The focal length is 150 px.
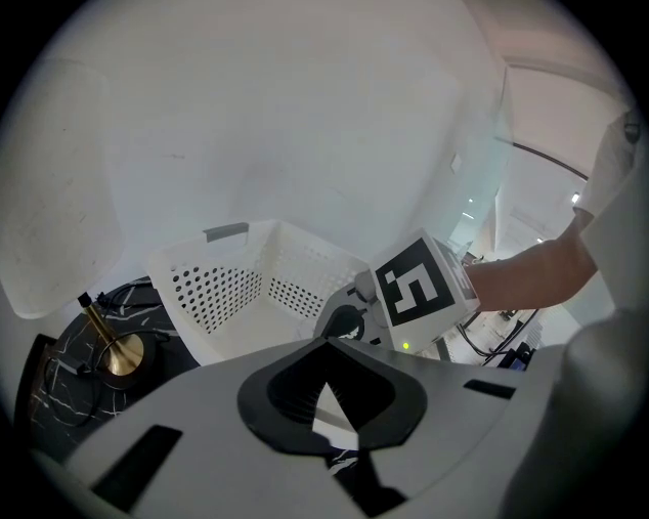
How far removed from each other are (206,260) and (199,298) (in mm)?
62

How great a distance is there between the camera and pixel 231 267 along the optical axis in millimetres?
245

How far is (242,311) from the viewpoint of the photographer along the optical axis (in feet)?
1.06

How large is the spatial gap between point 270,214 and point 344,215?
246 millimetres

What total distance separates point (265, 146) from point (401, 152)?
461mm

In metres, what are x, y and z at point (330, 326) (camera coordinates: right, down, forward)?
(0.007, 0.087, 0.191)

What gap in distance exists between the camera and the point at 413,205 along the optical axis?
0.63 m

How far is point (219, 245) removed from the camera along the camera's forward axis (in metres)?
0.20

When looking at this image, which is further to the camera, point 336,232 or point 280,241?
point 336,232

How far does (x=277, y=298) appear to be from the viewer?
38.5cm

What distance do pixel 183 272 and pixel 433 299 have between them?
0.849ft

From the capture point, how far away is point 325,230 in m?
0.52

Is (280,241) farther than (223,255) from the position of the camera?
Yes

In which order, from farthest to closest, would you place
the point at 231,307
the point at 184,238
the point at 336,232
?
the point at 336,232
the point at 184,238
the point at 231,307

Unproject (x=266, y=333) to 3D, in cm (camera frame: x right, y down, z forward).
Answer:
(-13.2, 16.8, 32.1)

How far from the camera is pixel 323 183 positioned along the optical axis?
42.8cm

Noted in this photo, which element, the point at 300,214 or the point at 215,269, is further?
the point at 300,214

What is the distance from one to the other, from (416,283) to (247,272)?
0.29 metres

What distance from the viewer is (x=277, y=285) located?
0.37 meters

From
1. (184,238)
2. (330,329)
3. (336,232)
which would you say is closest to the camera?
(330,329)

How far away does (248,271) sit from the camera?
0.968ft

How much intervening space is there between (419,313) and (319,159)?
434mm

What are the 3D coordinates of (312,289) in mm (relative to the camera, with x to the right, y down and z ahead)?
(-27, 68, 349)
